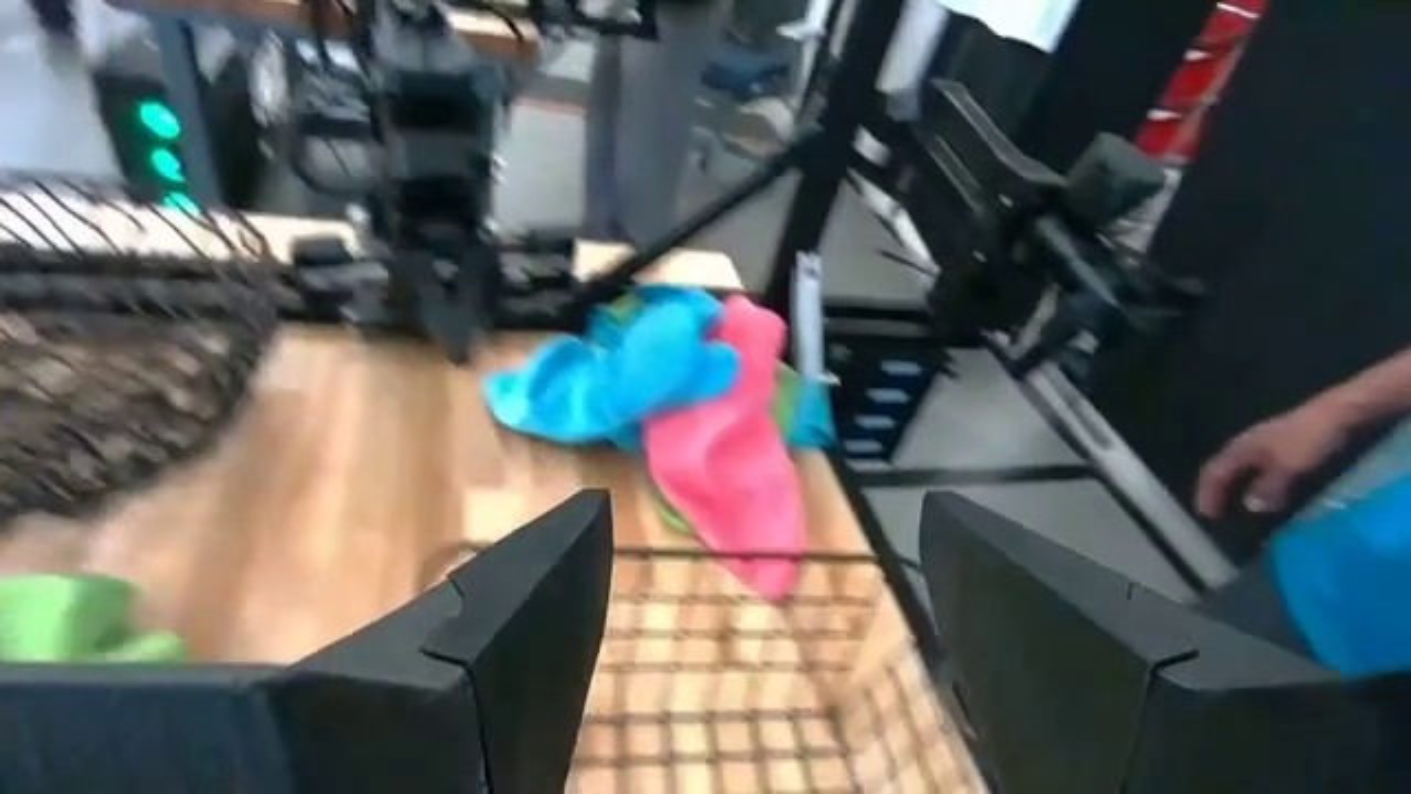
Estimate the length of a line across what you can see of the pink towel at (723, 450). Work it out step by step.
Actual span ~ 11.8 cm
Edge pixels: (646, 458), (784, 445)
Apparent span = sqrt((784 - 646)**2 + (458 - 445)**2) = 139 px
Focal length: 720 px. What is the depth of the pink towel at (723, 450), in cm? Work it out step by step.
Distance = focal length * actual span / apparent span = 720 * 11.8 / 139 = 61.1 cm
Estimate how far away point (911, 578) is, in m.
0.58
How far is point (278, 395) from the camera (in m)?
0.57
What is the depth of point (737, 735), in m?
0.45
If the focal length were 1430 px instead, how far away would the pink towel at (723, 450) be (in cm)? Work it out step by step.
Distance = focal length * actual span / apparent span = 1430 * 11.8 / 139 = 121.4 cm
